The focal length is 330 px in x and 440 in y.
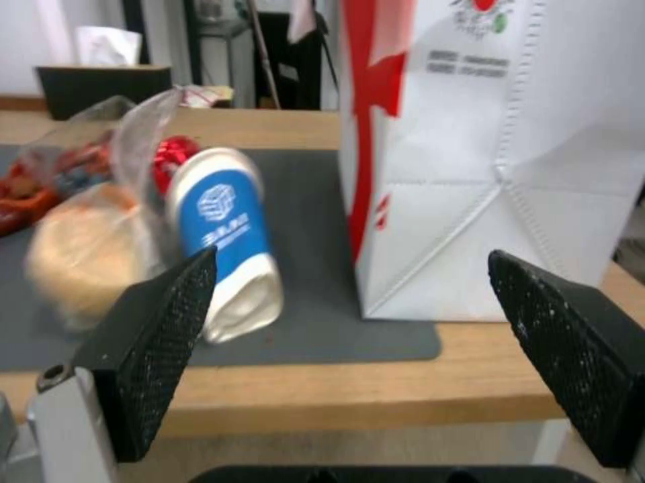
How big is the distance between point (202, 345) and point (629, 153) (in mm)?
329

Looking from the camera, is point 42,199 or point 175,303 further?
point 42,199

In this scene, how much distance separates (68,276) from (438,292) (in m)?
0.29

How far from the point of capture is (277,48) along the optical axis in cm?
248.2

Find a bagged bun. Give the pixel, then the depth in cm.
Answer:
(88,261), 25.9 cm

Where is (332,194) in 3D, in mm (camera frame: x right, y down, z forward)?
(13, -51, 459)

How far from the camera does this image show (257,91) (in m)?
2.58

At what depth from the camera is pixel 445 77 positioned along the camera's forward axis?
0.676 ft

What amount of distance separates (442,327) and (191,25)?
4.625 ft

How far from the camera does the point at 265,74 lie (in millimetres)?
2504

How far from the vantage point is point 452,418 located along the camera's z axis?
224 mm

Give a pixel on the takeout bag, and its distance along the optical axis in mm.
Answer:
(496, 154), 224 mm

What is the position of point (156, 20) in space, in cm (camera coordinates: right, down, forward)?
(-52.1, -52.6, 101.1)

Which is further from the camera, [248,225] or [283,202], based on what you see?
[283,202]

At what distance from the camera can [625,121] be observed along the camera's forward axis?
21.5cm

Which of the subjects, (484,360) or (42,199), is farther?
(42,199)

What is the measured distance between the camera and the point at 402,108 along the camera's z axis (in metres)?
0.21

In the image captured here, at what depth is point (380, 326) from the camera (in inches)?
10.67

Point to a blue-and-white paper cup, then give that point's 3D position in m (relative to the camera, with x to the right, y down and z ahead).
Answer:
(224,235), at (-0.079, -0.004, 0.263)

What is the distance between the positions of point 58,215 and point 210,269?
23.1 centimetres
